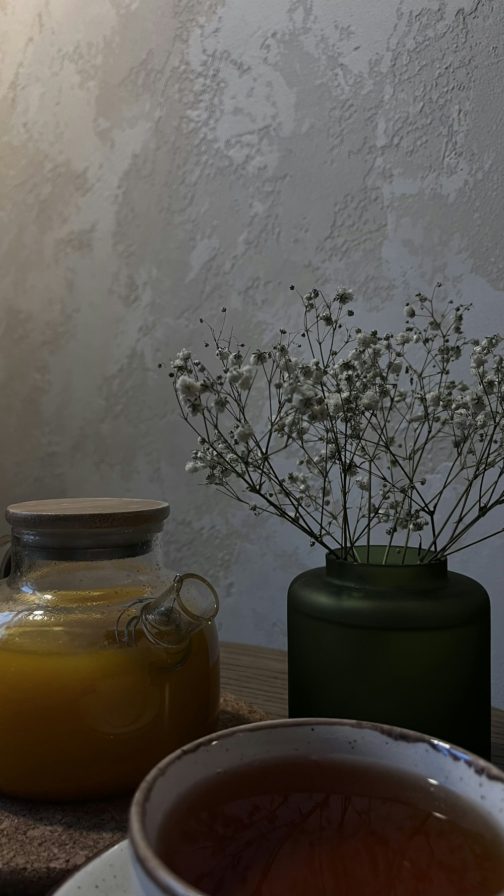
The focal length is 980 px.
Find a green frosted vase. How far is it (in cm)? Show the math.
Position in the image: (393, 647)
Opposite edges: (289, 604), (490, 688)
Apparent size = sqrt((490 - 289)^2 + (688 - 604)^2) = 218 px
Actual size ≈ 12.3 cm
Distance = focal length * actual size / apparent size = 980 * 12.3 / 218 = 55.3 cm
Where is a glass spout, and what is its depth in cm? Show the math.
Position in the image: (170, 616)
Opposite edges: (117, 642), (216, 593)
Apparent size = sqrt((216 - 117)^2 + (642 - 593)^2) = 110 px
Actual size ≈ 6.2 cm
Distance = focal length * actual size / apparent size = 980 * 6.2 / 110 = 55.2 cm
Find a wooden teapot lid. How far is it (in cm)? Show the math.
Position in the image: (86, 512)
Opposite edges: (5, 514), (169, 511)
Apparent size = sqrt((169 - 5)^2 + (514 - 511)^2) = 164 px
Actual size ≈ 9.0 cm
Distance = focal length * actual size / apparent size = 980 * 9.0 / 164 = 53.8 cm
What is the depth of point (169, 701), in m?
0.541
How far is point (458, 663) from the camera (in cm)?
55.1
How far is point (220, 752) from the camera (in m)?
0.422
